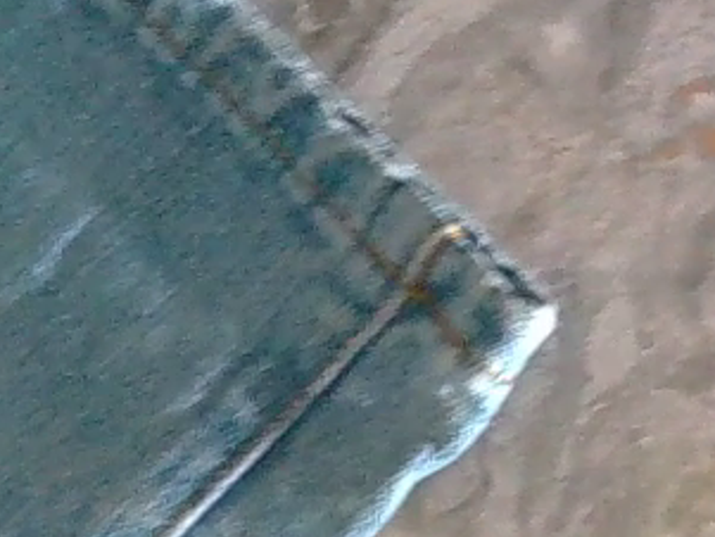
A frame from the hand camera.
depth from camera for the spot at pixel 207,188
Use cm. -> 18 cm
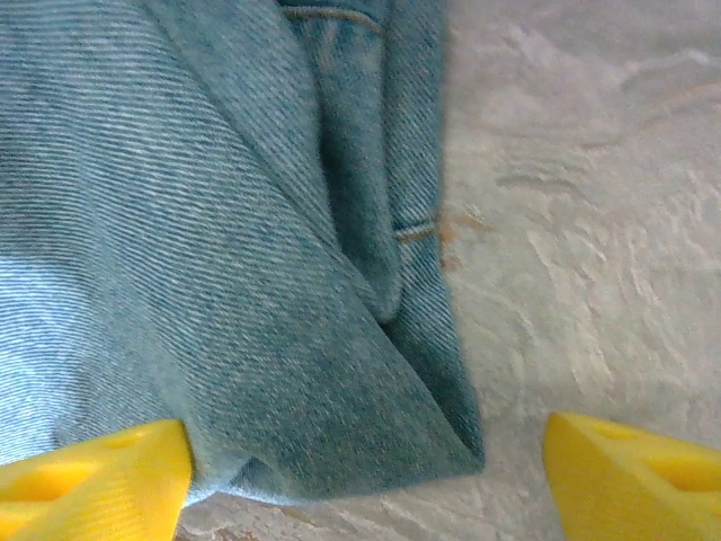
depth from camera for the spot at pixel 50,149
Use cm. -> 10 cm
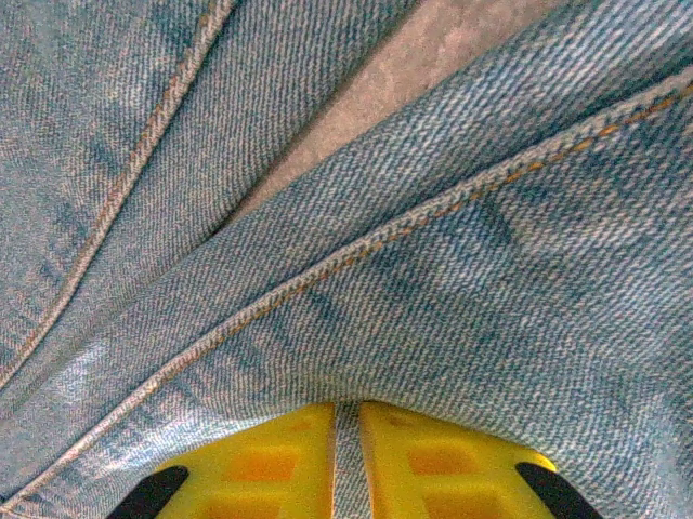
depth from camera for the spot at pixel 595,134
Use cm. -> 6 cm
